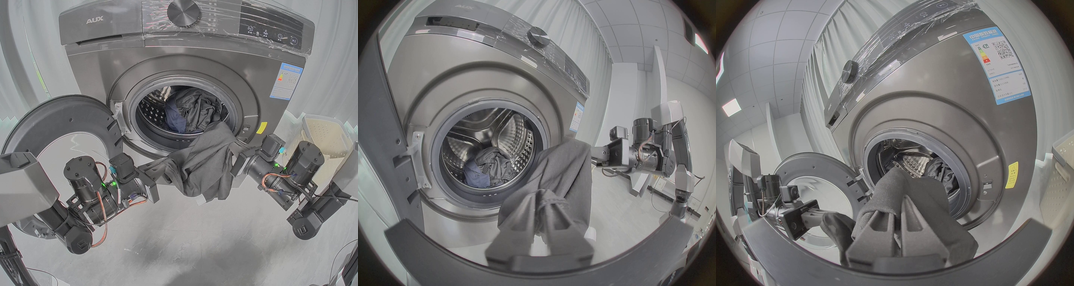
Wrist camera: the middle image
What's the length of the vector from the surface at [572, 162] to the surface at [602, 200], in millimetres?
1171 mm or so.
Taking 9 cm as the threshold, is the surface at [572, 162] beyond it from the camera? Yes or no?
Yes.
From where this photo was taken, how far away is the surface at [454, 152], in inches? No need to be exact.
I'd estimate 15 in.
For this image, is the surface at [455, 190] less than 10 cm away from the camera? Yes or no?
No.
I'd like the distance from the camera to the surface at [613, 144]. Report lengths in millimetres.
It's 155 mm away.
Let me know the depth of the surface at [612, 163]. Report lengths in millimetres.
I'd say 149 mm.
